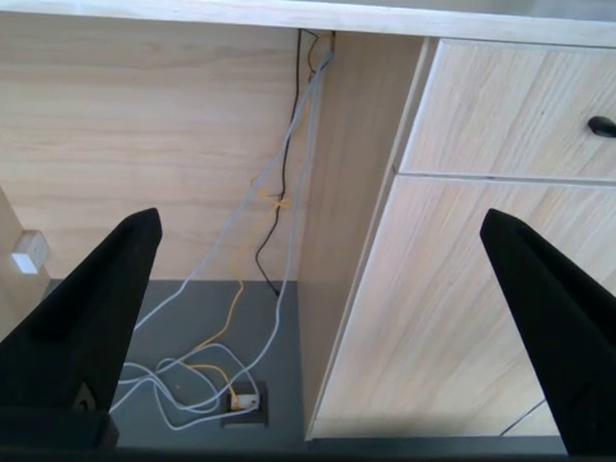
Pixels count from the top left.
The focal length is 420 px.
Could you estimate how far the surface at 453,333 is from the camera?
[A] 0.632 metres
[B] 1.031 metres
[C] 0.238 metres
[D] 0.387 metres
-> A
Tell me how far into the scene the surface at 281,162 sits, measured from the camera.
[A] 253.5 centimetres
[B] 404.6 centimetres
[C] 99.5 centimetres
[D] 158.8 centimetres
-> C
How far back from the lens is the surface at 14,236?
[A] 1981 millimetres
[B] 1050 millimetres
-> B
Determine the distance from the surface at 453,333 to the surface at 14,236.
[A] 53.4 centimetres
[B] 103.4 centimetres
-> B
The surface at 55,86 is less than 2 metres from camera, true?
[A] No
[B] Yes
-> B
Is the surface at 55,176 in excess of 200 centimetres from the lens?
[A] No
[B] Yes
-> A
